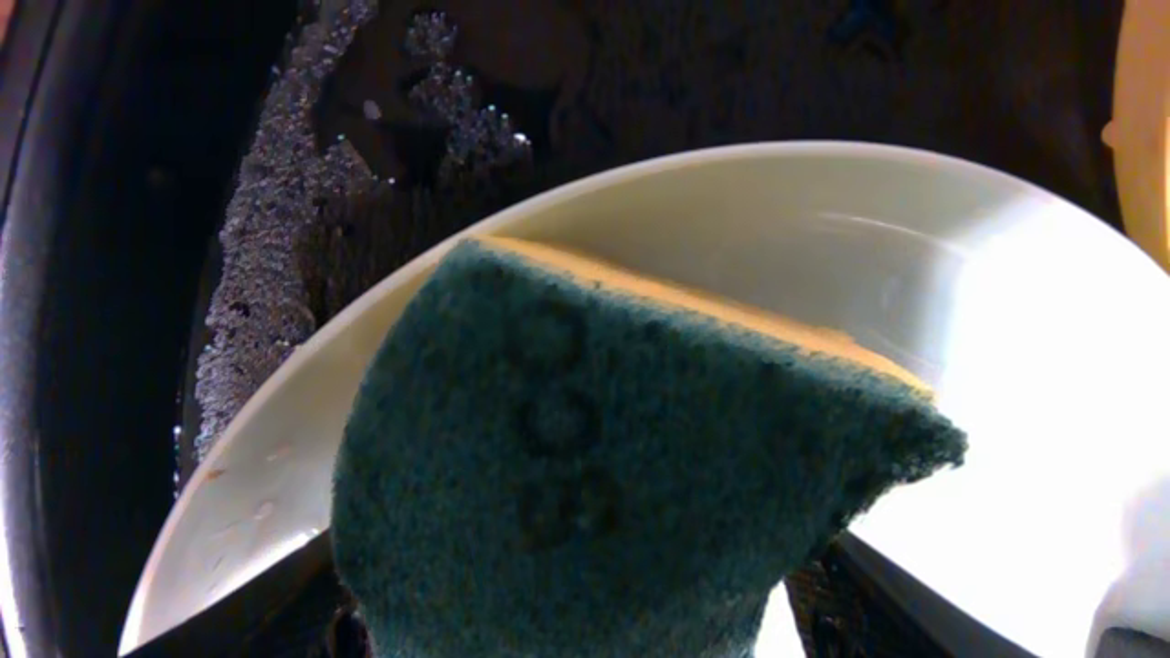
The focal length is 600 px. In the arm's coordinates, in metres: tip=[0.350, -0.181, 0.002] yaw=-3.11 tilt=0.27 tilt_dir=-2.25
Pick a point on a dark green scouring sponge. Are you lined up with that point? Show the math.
Dark green scouring sponge: at (644, 492)
Where the gripper would land: (583, 540)
Offset right in the image ~ 0.003 m
Offset up in the image ~ 0.021 m
Image right, in the arm's axes = (cos(yaw), sin(yaw)) = (cos(-3.11), sin(-3.11)) = (-1.000, -0.032)
Image up, in the arm's axes = (-sin(yaw), cos(yaw)) = (0.032, -1.000)
Move = offset right * image right + offset up * image up = 0.003 * (-1.000, -0.032) + 0.021 * (0.032, -1.000) = (-0.002, -0.021) m
New position = tip + move = (0.350, -0.181) + (-0.002, -0.021) = (0.348, -0.202) m
Distance to move = sqrt((-0.002)**2 + (-0.021)**2) = 0.021 m
Lined up (within 0.02 m)? 0.021 >= 0.02, so no
